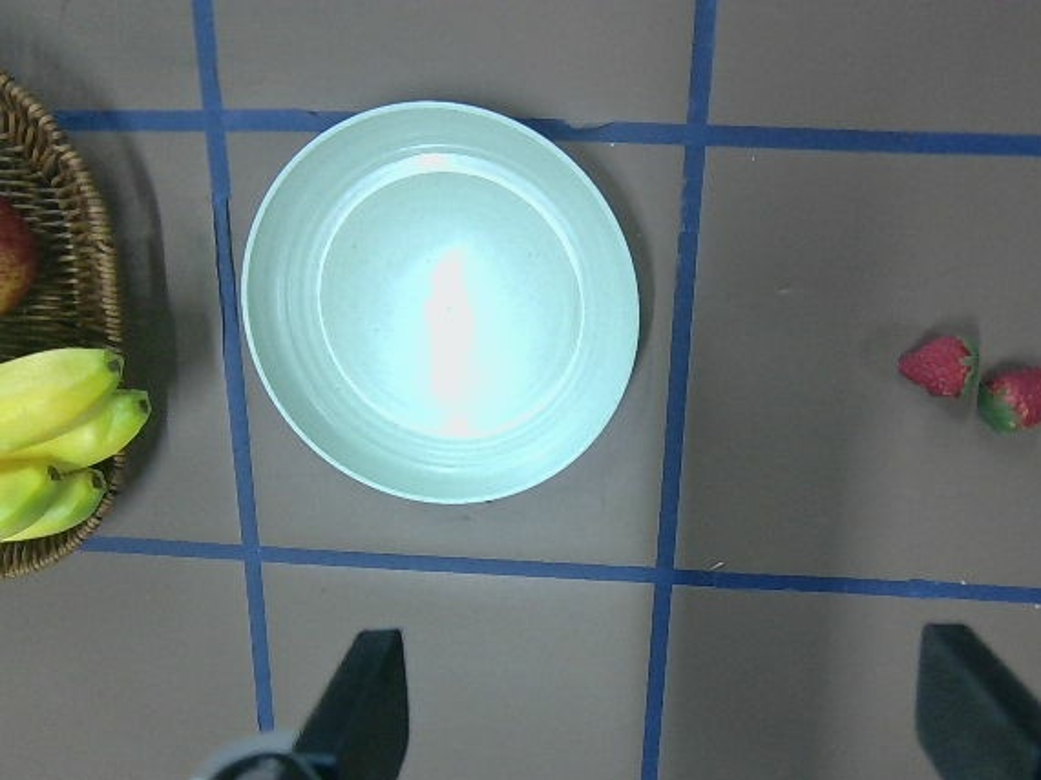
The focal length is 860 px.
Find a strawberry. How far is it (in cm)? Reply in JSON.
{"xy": [943, 366], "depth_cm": 41.3}
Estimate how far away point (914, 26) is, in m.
0.392
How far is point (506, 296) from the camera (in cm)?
43.4
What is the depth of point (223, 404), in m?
0.465
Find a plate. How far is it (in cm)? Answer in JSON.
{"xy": [441, 282], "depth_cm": 43.3}
